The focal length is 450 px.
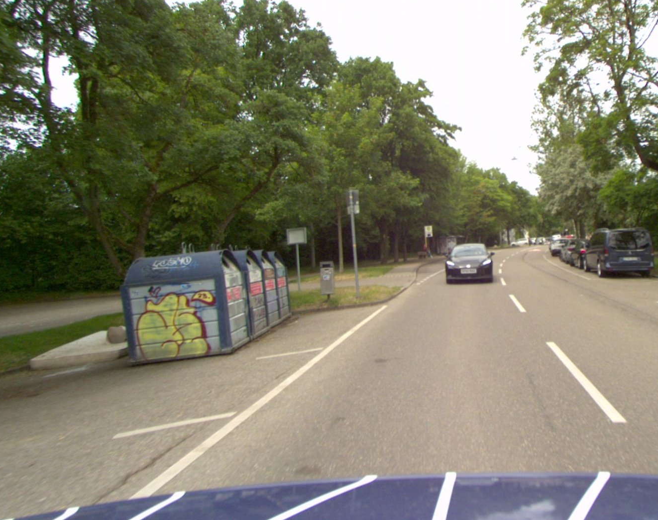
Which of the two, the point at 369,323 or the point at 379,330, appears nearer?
the point at 379,330

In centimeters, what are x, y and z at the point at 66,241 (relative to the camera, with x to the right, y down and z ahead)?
(-1146, -93, 2523)

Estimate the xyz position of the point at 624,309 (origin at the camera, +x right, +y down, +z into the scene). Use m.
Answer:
(7.04, 1.22, 9.43)

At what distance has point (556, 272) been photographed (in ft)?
68.2

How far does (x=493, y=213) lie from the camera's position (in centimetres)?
7068

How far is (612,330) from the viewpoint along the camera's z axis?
7.42m

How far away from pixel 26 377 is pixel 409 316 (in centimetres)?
684

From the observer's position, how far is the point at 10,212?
24.8 meters

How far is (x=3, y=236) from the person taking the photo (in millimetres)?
23503

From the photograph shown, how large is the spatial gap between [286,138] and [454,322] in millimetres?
6920

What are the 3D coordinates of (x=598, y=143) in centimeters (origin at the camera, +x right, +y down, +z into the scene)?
(975, -425, 1442)

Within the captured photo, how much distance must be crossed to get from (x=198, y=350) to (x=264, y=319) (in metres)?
2.04

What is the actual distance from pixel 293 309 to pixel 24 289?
1775 centimetres

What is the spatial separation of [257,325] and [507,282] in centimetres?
1185

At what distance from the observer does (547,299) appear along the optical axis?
11.9 meters

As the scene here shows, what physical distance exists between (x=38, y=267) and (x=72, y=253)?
60.8 inches

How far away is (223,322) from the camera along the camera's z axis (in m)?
7.76

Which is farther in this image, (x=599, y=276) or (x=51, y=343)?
(x=599, y=276)

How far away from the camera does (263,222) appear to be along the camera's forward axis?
2794 centimetres

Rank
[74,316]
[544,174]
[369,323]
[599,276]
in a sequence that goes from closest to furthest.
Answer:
[369,323]
[599,276]
[74,316]
[544,174]

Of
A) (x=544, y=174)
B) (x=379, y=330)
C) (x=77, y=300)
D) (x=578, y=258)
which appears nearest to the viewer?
(x=379, y=330)

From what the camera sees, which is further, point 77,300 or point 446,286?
point 77,300

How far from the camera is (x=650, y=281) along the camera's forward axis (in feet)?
47.8
